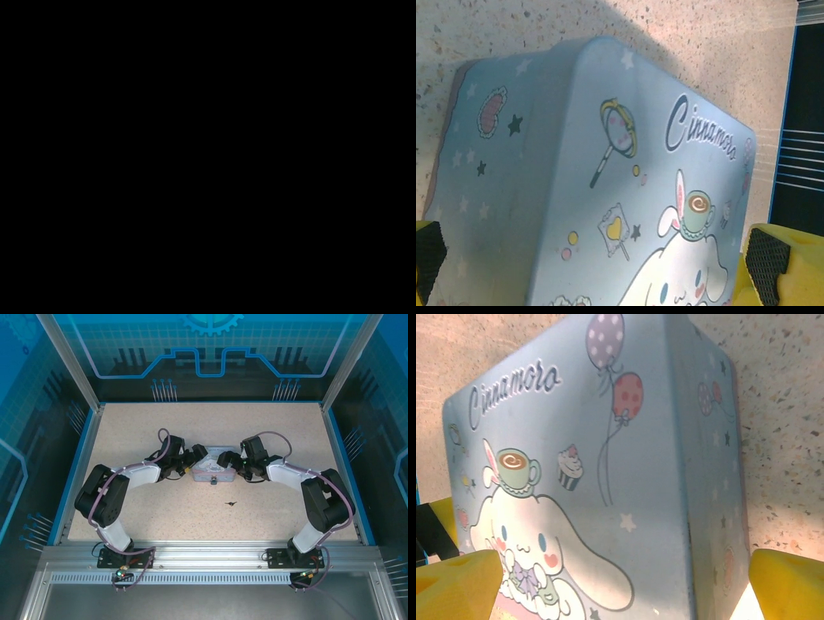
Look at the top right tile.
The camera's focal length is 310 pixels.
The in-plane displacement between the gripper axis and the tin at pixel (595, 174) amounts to 0.0 in right and 0.9 in up.
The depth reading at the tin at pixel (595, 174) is 3.3 in.
